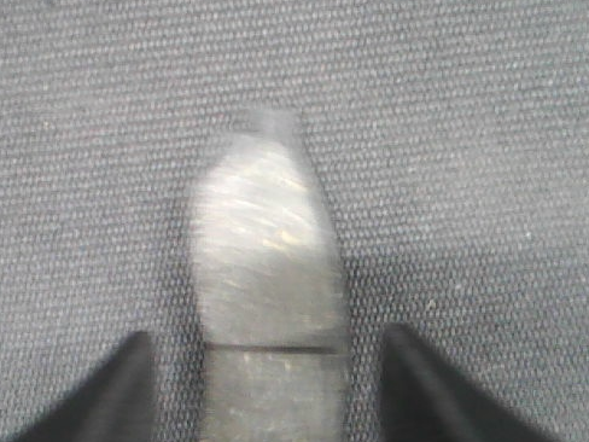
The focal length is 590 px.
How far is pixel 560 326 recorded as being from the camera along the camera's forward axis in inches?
5.44

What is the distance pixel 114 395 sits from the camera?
89mm

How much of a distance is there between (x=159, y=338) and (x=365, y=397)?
0.159 ft

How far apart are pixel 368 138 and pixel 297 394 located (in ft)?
0.188

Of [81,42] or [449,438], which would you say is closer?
[449,438]

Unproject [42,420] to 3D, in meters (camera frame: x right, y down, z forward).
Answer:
(-0.035, 0.028, 0.082)

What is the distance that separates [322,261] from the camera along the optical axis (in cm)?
12.1

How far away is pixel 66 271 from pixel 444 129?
0.090 metres

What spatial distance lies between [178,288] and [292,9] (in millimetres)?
67

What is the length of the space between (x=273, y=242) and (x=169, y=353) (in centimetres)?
3.8

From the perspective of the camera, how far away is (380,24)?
0.132m

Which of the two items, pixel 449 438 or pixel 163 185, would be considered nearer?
pixel 449 438

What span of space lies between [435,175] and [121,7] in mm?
79

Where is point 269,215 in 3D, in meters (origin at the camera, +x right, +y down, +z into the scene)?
(-0.005, -0.001, 0.120)

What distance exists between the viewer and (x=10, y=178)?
131mm

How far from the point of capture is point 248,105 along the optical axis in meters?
0.131

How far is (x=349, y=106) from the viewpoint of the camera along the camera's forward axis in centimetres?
13.3

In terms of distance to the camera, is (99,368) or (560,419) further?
(560,419)

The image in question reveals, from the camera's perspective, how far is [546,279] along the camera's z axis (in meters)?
0.137

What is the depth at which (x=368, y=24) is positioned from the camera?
13.2cm

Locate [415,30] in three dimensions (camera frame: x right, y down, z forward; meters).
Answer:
(0.027, -0.042, 0.133)
